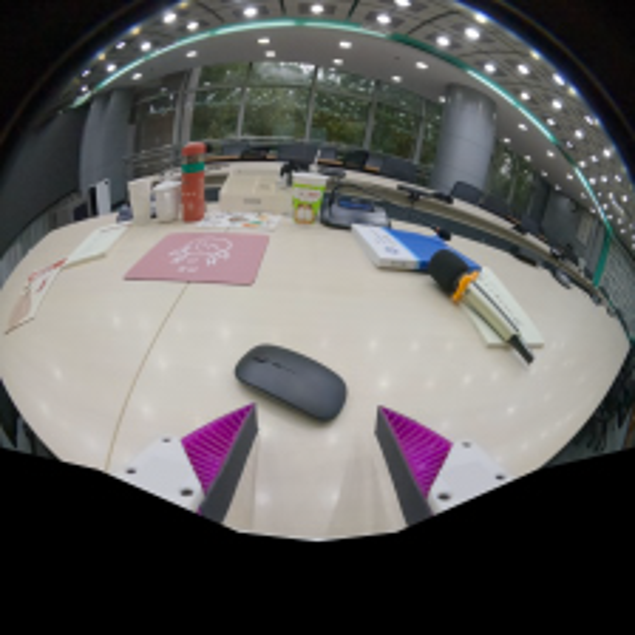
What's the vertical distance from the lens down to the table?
The camera is at 210 mm.

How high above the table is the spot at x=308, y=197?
It's 81 mm up.

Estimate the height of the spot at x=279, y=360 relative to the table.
Its height is 24 mm.

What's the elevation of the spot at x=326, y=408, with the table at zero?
Its height is 17 mm.

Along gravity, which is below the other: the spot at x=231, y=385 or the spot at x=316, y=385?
It's the spot at x=231, y=385.

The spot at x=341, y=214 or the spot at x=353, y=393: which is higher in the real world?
The spot at x=341, y=214 is higher.

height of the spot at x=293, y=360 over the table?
It's 24 mm up.

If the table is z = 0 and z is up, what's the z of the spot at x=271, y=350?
It's 22 mm up.

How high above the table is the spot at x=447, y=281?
It's 34 mm up.

